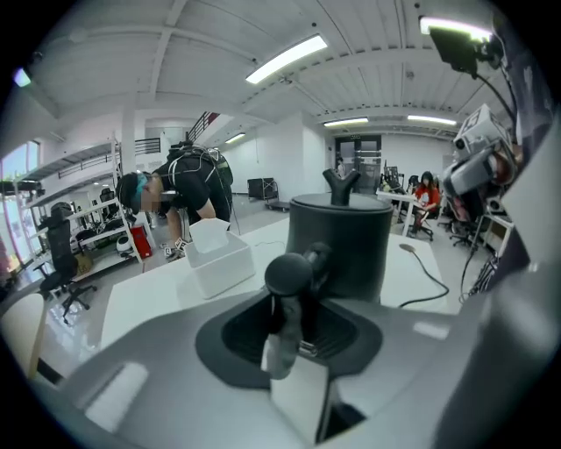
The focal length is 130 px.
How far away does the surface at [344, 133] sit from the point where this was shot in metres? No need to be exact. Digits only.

4.0

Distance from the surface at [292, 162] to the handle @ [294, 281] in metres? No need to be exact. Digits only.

3.9

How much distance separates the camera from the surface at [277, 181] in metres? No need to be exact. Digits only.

4.0

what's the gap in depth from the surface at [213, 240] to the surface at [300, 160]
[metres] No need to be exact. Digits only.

3.1

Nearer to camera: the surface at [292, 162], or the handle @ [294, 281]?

handle @ [294, 281]

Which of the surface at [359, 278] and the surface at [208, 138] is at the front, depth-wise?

surface at [359, 278]

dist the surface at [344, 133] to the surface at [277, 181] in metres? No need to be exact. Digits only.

3.0

